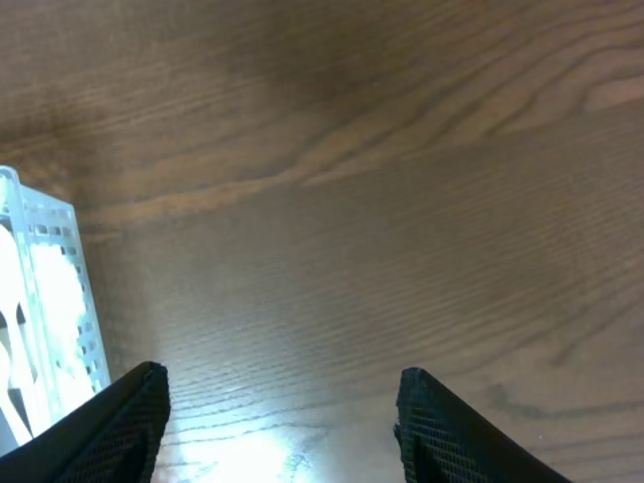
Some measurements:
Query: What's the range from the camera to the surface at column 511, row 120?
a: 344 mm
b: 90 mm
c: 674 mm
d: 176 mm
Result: a
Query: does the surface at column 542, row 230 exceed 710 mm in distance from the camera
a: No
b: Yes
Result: a
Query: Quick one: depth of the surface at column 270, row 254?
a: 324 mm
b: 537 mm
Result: a
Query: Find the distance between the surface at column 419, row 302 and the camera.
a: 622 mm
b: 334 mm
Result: b
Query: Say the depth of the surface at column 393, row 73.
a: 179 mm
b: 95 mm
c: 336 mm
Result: c
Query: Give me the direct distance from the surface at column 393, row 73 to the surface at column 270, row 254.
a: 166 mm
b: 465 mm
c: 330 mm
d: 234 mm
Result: a
